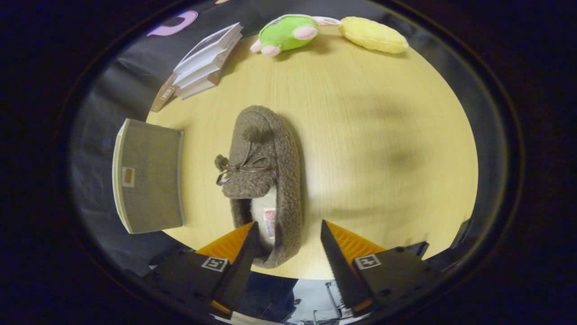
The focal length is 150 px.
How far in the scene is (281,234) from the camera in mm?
143

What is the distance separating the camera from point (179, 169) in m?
0.292

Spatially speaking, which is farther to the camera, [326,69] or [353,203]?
[326,69]

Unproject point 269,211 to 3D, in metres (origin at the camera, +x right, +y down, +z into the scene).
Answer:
(-0.031, 0.066, 0.185)

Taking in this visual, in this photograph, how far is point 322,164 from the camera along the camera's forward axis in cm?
20.7

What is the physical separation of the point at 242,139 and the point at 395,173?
0.213 metres

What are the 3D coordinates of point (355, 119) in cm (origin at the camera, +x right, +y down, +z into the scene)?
(9.5, -8.4, 20.0)

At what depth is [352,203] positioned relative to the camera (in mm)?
190

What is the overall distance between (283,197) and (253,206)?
0.217ft

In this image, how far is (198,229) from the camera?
0.858 feet

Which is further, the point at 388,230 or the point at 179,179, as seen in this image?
the point at 179,179

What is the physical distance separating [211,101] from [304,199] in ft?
1.077

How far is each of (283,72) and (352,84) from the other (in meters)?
0.142

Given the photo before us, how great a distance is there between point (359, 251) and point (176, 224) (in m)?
0.398

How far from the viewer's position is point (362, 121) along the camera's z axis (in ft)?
0.647

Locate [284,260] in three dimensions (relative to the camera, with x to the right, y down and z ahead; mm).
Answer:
(-11, 128, 146)

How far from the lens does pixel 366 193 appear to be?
18.7cm

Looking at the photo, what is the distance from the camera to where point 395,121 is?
0.599 feet

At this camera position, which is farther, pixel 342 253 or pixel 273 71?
pixel 273 71

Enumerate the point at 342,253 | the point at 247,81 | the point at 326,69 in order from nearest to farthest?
the point at 342,253 → the point at 326,69 → the point at 247,81

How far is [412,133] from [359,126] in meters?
0.095

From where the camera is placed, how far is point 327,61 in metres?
0.220

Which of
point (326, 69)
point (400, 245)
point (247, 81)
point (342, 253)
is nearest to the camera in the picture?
point (342, 253)
